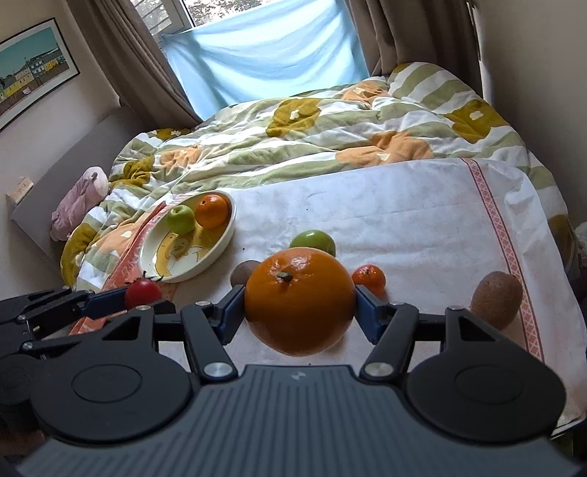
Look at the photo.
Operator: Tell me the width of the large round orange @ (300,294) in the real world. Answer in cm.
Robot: 5.1 cm
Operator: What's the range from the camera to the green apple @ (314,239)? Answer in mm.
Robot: 304 mm
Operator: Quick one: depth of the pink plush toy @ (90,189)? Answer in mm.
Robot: 998 mm
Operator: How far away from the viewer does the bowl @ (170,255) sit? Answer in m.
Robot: 0.440 m
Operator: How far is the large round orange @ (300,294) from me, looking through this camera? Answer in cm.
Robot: 11.5 cm
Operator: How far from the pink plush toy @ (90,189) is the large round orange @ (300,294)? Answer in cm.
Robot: 131.6 cm
